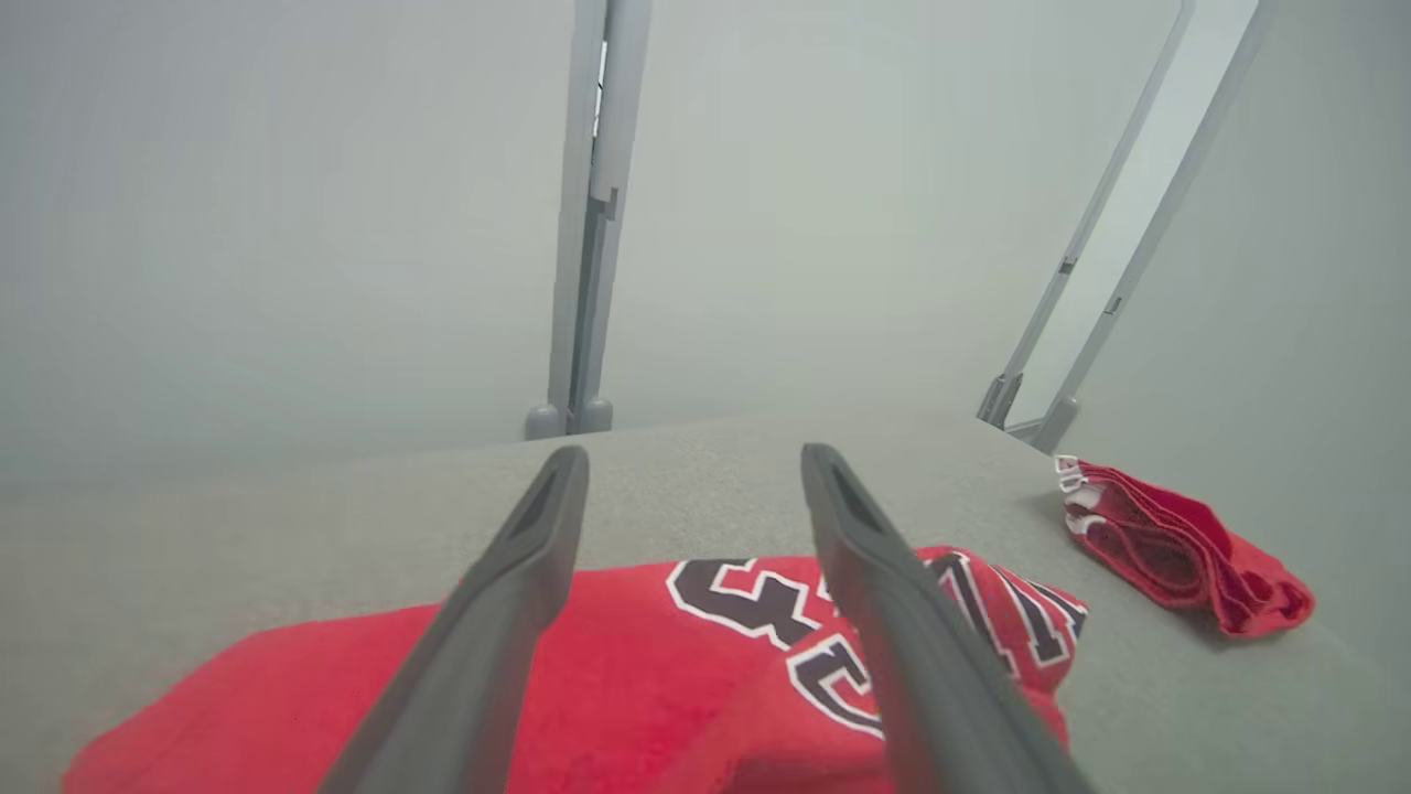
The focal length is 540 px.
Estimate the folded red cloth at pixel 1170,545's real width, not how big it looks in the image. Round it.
7 centimeters

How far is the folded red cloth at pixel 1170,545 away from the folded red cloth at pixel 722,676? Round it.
34 centimeters

